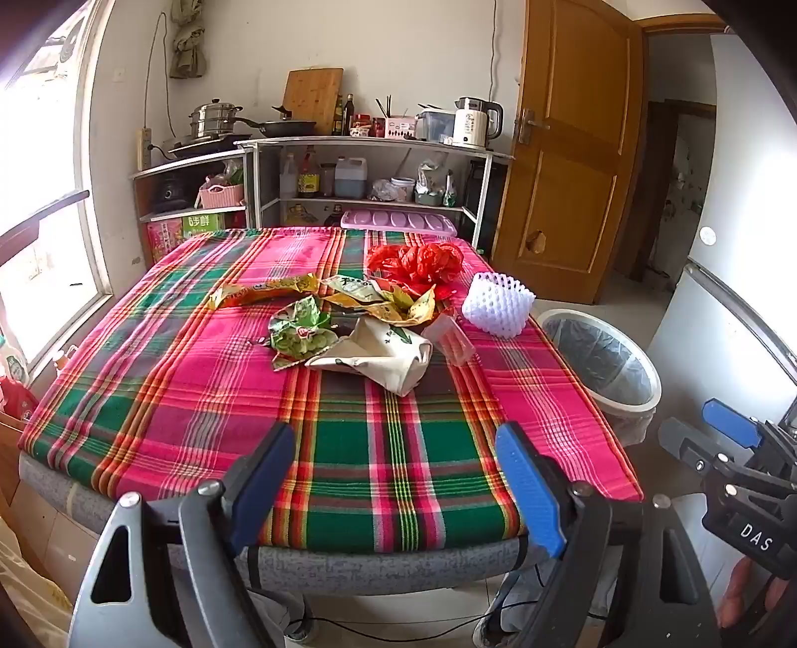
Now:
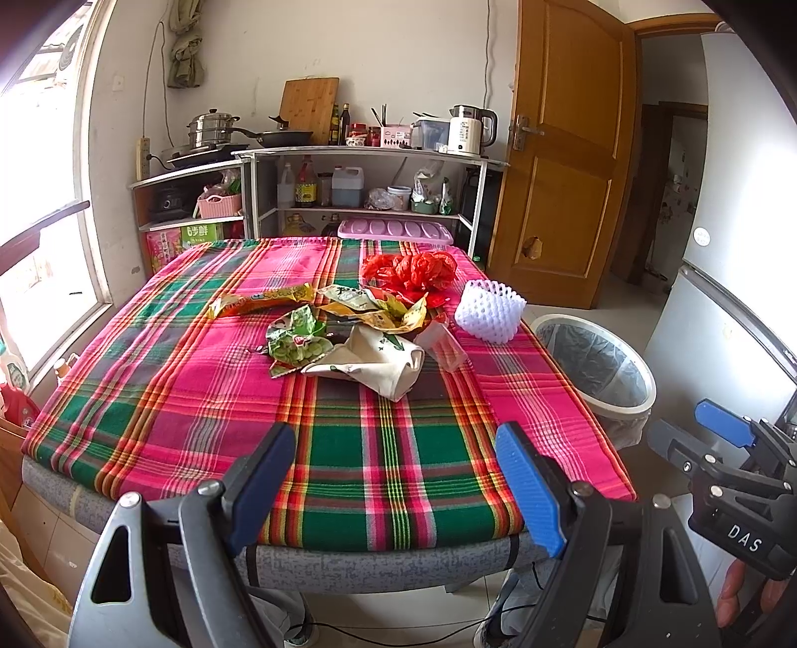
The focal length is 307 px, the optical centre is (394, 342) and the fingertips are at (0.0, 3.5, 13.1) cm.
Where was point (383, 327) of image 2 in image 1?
[390, 319]
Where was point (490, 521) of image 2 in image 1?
[500, 521]
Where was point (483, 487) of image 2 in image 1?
[492, 486]
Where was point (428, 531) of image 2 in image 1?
[437, 531]
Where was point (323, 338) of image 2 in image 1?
[327, 330]
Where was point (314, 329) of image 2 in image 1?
[318, 320]
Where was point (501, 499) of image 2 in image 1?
[511, 499]
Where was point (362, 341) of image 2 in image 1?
[368, 334]
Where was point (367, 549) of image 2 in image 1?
[374, 551]
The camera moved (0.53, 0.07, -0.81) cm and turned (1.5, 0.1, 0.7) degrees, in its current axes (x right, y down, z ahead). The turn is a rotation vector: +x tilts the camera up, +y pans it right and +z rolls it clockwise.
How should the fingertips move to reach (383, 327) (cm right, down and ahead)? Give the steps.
In image 1: (390, 319)
Lens distortion: small
Without the rotation = (390, 319) rotated by (-1.5, -0.1, -0.7) degrees = (389, 327)
Shift in x = 389 - 383 = 6 px, too small to triangulate
Depth ≈ 28.0 cm
Right of the camera = (x - centre x) × depth / focal length = (383 - 394) × 28.0 / 307 = -1.0 cm
Down from the camera = (y - centre y) × depth / focal length = (327 - 342) × 28.0 / 307 = -1.4 cm
Offset = (right, down, depth) - fingertips = (-1.0, -1.4, 28.0) - (0.0, 3.5, 13.1) = (-1.0, -4.9, 14.9) cm
Would the fingertips close on that exact spot? no
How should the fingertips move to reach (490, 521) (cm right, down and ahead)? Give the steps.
In image 1: (500, 521)
Lens distortion: too large to triangulate
Depth ≈ 15.6 cm
Right of the camera ≈ 5.8 cm
Down from the camera ≈ 10.8 cm
Offset = (right, down, depth) - fingertips = (5.8, 10.8, 15.6) - (0.0, 3.5, 13.1) = (5.8, 7.3, 2.5) cm
Would the fingertips close on that exact spot? no
